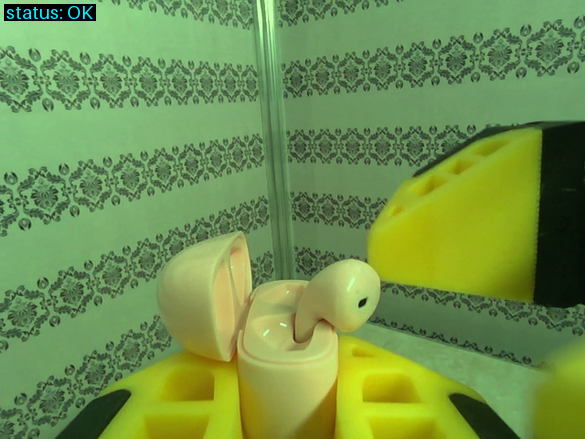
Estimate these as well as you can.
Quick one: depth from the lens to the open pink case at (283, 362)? Roughly 6.3 centimetres
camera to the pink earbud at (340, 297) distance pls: Roughly 7.6 centimetres
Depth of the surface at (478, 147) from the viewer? Roughly 11.8 centimetres
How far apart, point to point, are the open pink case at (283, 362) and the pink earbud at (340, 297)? Roughly 2.0 centimetres
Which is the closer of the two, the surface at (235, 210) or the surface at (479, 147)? The surface at (479, 147)
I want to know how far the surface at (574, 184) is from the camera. Roughly 10.8 centimetres
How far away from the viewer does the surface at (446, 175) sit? Roughly 11.3 centimetres
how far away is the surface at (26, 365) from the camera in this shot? Roughly 44.6 centimetres
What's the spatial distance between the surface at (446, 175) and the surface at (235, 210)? Roughly 63.7 centimetres
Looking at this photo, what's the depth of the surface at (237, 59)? Roughly 68.9 centimetres
